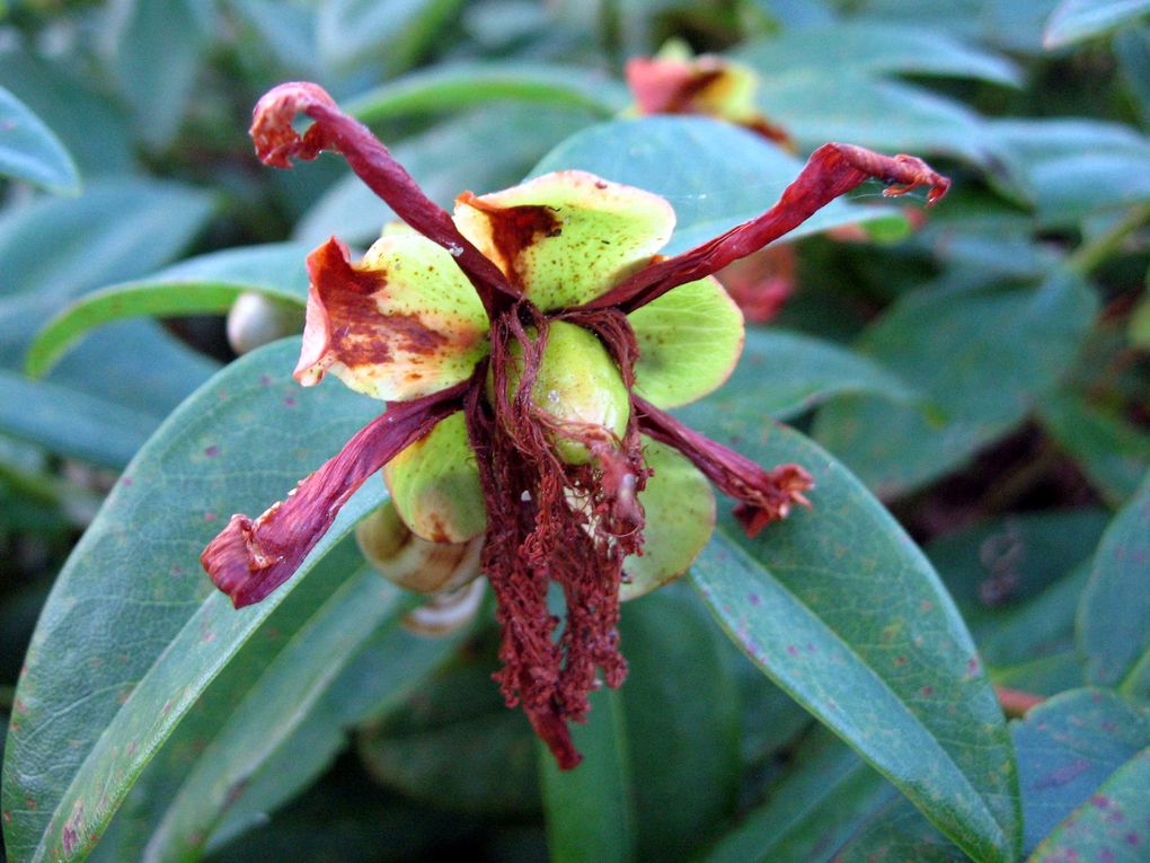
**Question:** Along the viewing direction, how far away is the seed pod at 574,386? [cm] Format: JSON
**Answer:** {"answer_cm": 15.4}

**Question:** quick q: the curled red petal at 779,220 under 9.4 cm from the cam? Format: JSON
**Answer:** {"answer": false}

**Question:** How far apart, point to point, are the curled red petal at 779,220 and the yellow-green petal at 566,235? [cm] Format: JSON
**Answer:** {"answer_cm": 2.1}

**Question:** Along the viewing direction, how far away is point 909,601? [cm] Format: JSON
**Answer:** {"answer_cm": 17.3}

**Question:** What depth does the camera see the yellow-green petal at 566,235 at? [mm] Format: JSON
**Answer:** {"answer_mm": 155}

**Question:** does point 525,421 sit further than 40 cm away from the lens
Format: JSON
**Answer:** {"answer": false}

